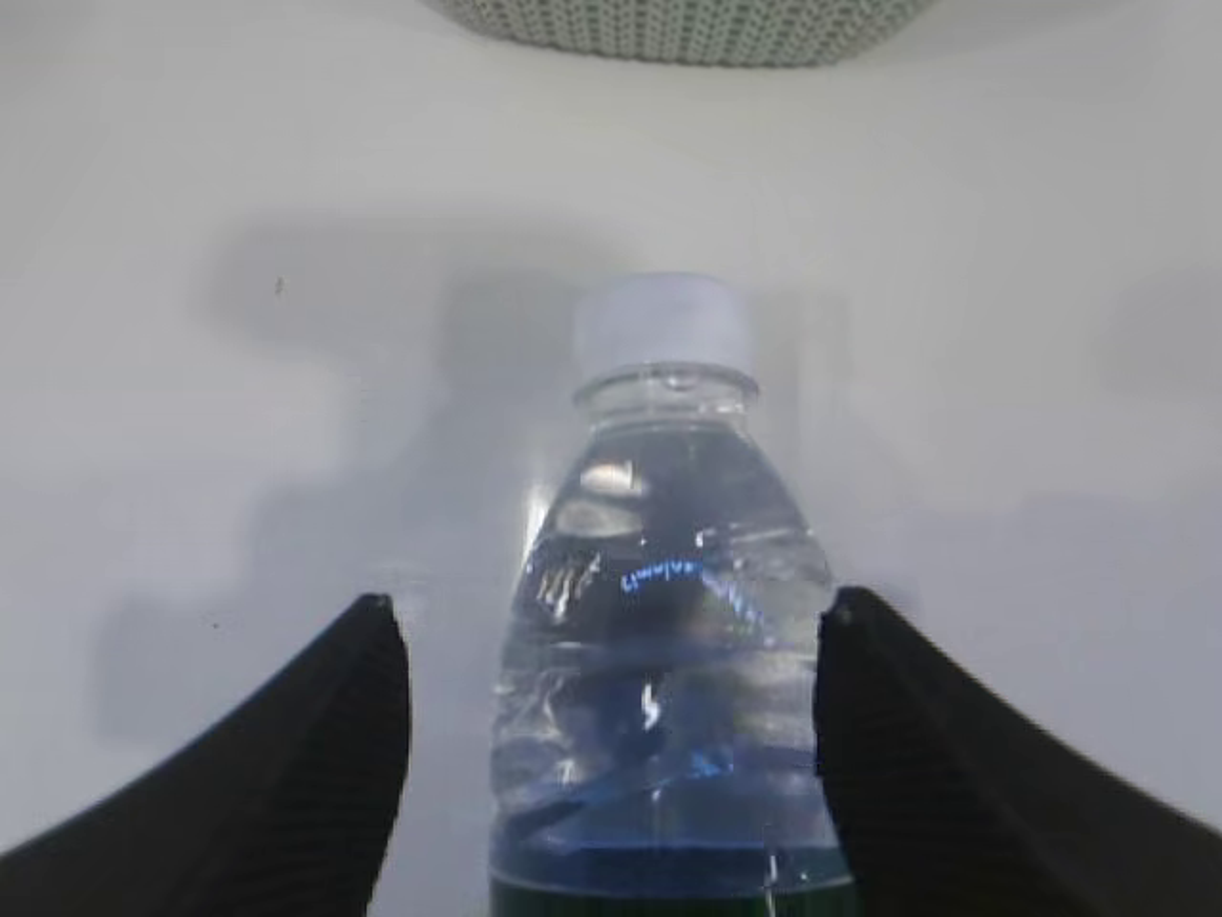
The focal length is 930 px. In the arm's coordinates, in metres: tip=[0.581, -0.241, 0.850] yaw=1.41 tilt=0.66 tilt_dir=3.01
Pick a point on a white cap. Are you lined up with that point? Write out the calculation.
White cap: at (715, 335)
Going straight down, the gripper lands at: (609, 627)
Offset right in the picture ≈ 0.023 m
Offset up in the picture ≈ 0.060 m
Picture right, in the arm's axes = (cos(yaw), sin(yaw)) = (cos(1.41), sin(1.41)) = (0.160, 0.987)
Picture up, in the arm's axes = (-sin(yaw), cos(yaw)) = (-0.987, 0.160)
Move = offset right · picture right + offset up · picture up = 0.023 · (0.160, 0.987) + 0.060 · (-0.987, 0.160) = (-0.056, 0.032) m
Goal = tip + move = (0.581, -0.241) + (-0.056, 0.032) = (0.525, -0.209) m
Distance to move = √((-0.056)² + 0.032²) = 0.064 m
Lined up (within 0.02 m)? 0.064 ≥ 0.02, so no
